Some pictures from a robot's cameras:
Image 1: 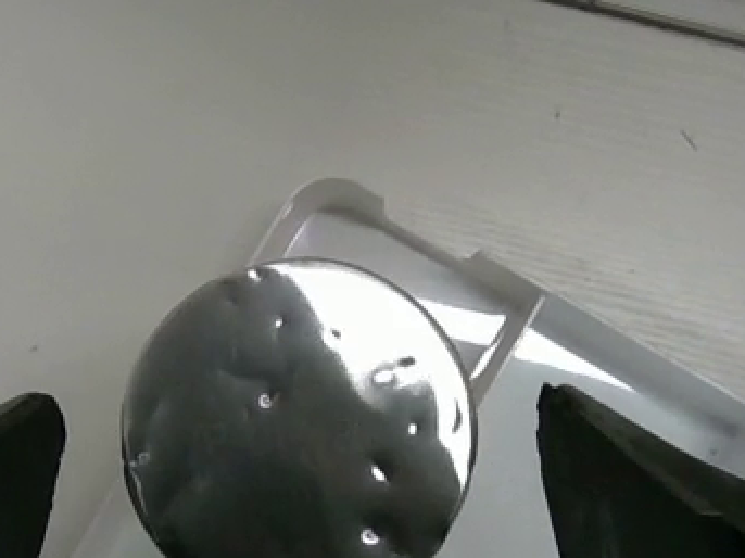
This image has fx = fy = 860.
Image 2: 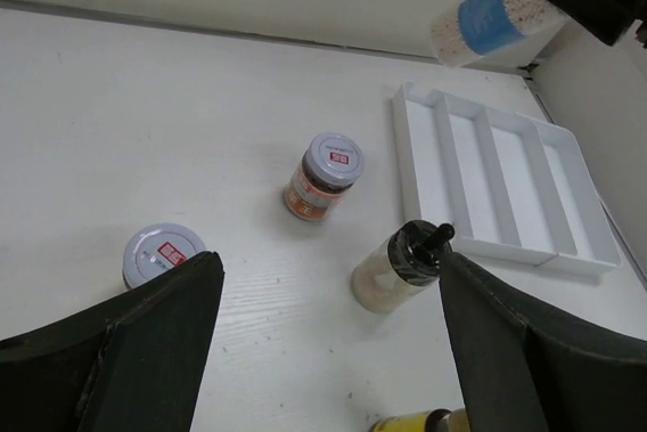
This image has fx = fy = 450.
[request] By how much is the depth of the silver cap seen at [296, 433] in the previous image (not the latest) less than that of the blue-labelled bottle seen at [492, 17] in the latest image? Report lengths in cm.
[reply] 26.9 centimetres
